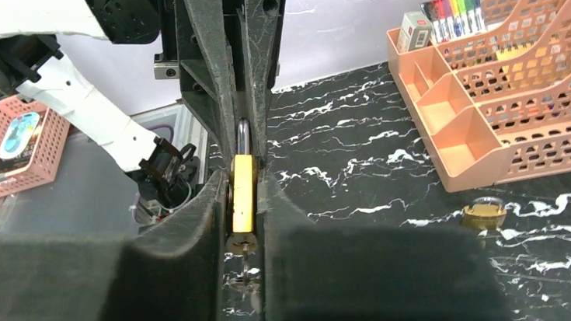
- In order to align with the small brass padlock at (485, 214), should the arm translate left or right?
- right
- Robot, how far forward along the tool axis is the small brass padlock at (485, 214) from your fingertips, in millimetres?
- 115 millimetres
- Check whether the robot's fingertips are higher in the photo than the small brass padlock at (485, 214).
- yes
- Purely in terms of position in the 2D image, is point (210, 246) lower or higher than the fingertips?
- lower
